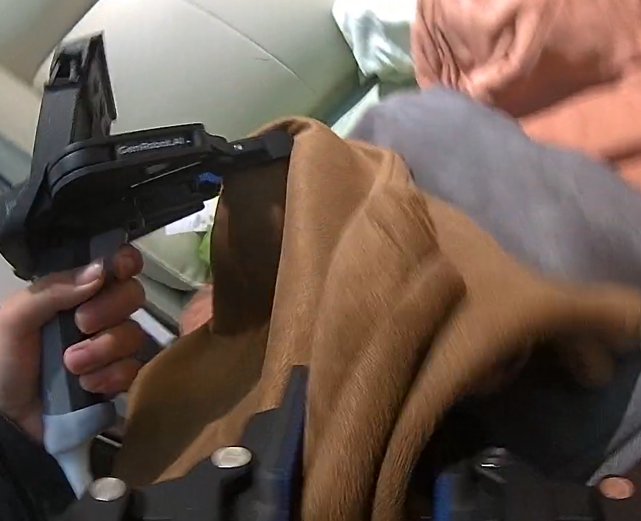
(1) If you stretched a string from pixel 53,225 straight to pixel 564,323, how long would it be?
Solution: ~7.6 inches
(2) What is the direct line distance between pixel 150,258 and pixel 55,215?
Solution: ~12.3 inches
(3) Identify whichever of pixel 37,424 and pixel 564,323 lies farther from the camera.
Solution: pixel 37,424
